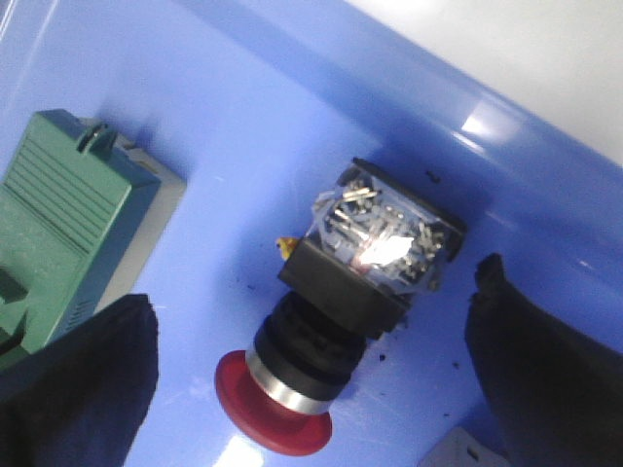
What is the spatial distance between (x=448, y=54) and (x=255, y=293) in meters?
0.10

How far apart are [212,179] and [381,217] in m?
0.07

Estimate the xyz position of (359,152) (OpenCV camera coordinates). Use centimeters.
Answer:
(1.5, -1.9, 14.9)

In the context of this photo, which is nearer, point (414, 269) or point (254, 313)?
point (414, 269)

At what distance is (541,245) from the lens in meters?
0.13

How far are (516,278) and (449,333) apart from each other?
0.03 metres

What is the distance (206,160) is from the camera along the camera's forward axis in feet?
0.54

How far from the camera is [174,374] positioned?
0.583 feet

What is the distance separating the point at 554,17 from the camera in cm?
13.3

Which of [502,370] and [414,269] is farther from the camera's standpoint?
[414,269]

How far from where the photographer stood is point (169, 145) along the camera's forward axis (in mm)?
170

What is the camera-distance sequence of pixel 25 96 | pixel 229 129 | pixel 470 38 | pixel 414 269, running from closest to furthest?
pixel 414 269 → pixel 470 38 → pixel 229 129 → pixel 25 96

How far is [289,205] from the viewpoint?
158 mm

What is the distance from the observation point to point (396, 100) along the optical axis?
0.391 ft

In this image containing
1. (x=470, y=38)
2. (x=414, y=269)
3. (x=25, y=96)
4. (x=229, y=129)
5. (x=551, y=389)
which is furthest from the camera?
(x=25, y=96)

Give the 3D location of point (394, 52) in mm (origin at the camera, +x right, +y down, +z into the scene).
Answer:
(20, -39, 117)

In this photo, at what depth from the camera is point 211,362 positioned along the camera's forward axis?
0.566 feet

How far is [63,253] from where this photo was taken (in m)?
0.15

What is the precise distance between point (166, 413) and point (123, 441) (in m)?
0.10

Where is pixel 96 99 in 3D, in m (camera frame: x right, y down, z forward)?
(-0.080, -0.042, 0.178)

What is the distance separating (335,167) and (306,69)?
3.2 cm

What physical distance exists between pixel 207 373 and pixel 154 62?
112mm
